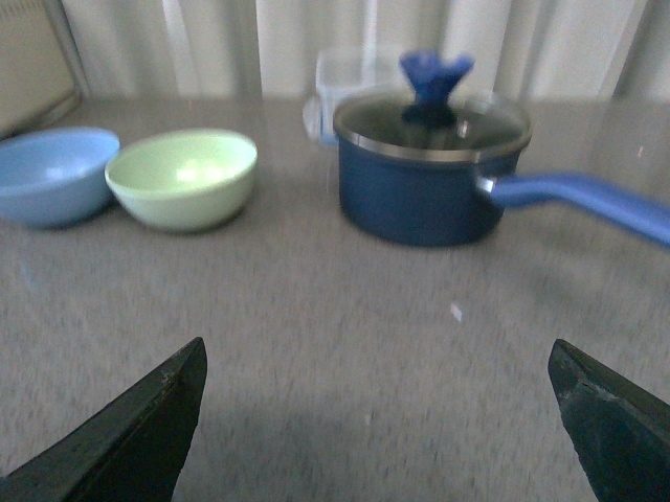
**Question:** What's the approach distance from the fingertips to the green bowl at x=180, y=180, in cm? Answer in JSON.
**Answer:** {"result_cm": 33.5}

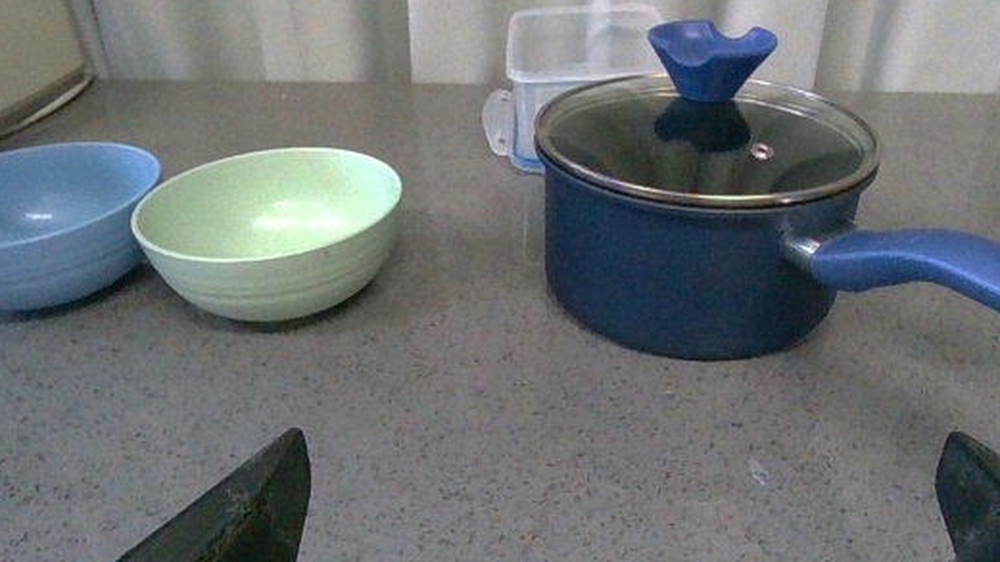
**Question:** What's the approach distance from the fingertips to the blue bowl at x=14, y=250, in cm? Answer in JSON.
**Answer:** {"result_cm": 23.5}

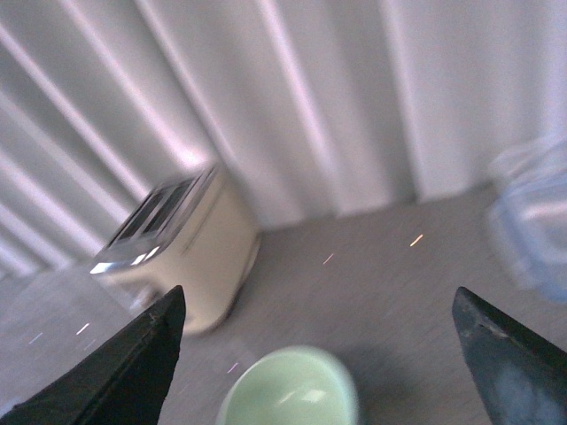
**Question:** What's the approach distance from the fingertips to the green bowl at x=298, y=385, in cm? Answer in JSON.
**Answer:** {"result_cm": 17.6}

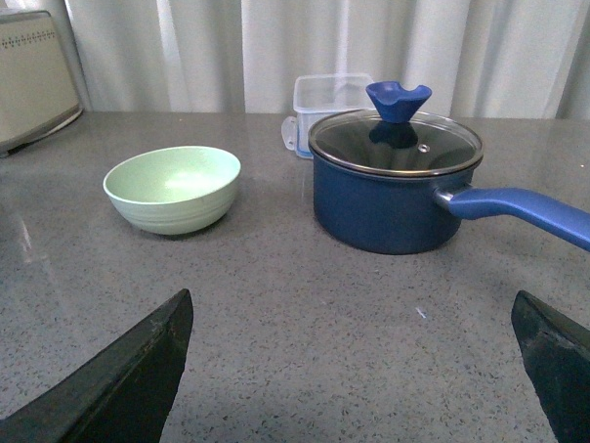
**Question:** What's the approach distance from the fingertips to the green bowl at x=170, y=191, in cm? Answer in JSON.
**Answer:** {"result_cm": 32.1}

